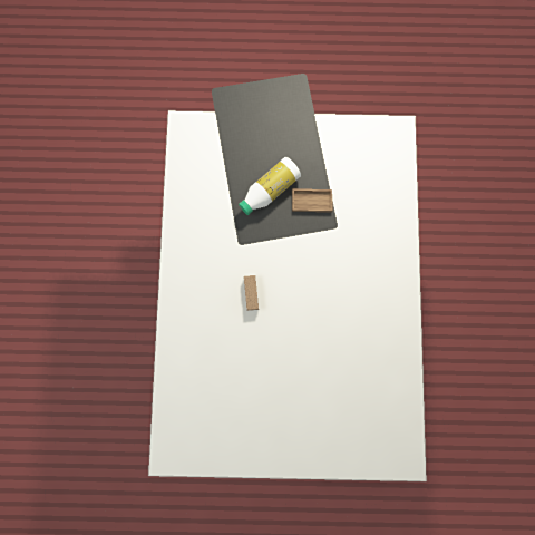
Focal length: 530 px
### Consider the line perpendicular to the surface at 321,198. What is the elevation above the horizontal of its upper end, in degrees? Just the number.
90

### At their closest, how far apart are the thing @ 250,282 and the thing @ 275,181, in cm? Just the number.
12.7

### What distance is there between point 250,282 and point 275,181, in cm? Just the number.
21.5

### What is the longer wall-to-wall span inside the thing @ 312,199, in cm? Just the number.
7.7

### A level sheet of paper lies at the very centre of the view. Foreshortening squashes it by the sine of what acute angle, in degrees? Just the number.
80

